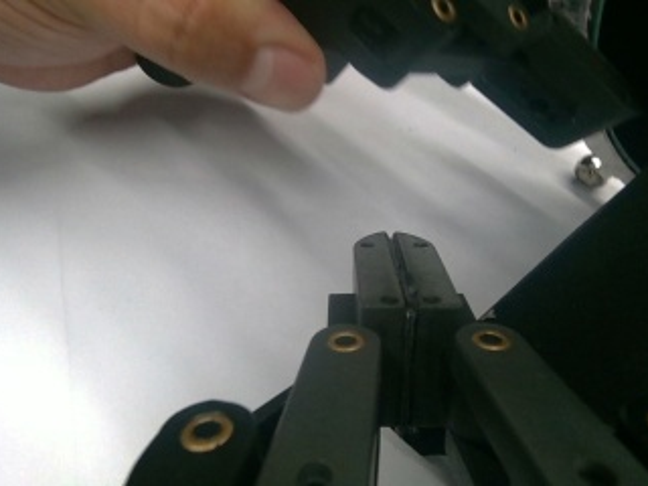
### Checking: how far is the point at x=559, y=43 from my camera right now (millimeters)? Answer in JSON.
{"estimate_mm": 96}

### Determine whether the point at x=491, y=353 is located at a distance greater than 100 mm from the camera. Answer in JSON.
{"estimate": false}

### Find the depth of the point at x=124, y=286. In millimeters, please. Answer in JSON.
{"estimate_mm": 131}

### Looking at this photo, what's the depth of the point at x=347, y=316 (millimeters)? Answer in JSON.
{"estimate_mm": 84}

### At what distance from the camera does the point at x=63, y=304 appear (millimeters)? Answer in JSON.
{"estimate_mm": 128}

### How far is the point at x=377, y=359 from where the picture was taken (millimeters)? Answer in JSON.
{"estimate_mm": 66}

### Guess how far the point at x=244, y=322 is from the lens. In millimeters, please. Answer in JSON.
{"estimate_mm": 125}

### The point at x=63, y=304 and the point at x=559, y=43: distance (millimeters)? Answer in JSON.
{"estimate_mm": 144}

